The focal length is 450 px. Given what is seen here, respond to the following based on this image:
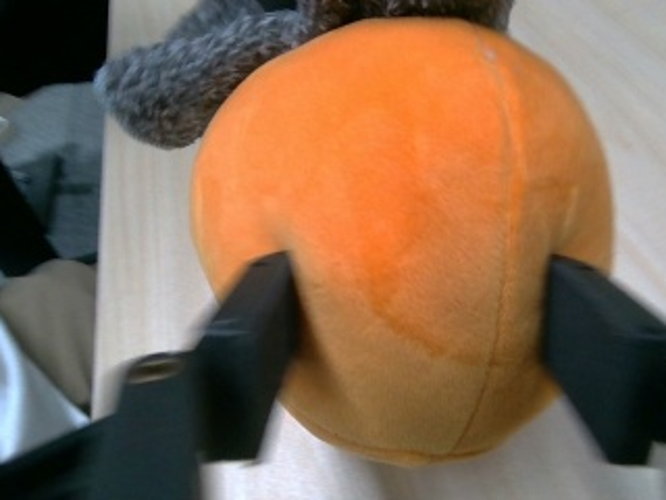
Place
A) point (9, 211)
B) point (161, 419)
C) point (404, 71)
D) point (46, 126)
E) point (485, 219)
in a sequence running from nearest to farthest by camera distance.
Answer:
point (161, 419) < point (485, 219) < point (404, 71) < point (9, 211) < point (46, 126)

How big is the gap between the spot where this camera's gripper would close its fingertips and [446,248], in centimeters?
3.3

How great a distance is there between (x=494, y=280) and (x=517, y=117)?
3.0 cm

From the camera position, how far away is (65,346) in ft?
0.947

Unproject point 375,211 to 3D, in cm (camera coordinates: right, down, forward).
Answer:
(0.8, -0.7, 8.1)

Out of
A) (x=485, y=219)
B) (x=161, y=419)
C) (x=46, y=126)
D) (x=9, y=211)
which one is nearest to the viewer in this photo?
(x=161, y=419)

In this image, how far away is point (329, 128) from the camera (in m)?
0.086

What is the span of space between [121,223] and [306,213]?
179 millimetres

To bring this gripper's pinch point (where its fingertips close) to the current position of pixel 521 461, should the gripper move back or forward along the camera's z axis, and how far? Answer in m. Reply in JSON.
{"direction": "forward", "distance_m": 0.030}

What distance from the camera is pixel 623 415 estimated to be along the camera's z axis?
0.064 m

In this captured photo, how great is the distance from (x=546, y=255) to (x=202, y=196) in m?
0.073

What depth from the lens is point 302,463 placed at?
15.3 centimetres

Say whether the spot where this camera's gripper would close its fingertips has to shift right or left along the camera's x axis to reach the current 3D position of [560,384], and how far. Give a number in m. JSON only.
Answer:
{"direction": "right", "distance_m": 0.023}

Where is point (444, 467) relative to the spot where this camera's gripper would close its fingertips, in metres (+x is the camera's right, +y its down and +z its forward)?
(0.018, 0.064, 0.033)

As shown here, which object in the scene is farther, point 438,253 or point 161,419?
point 438,253

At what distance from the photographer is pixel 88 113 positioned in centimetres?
149.3

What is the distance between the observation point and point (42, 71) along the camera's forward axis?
123.3 cm

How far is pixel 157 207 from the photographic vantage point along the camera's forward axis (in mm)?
237

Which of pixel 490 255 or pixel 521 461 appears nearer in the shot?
pixel 490 255

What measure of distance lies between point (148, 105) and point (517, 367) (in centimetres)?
13.2

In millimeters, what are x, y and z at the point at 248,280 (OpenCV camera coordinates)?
(-14, 5, 81)

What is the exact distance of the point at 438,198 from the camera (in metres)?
0.079

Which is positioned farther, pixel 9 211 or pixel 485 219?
pixel 9 211

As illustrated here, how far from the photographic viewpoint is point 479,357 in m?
0.081

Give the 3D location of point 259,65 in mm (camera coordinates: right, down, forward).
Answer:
(-21, -54, 135)

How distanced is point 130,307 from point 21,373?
0.107 meters

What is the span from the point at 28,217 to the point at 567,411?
49.2 centimetres
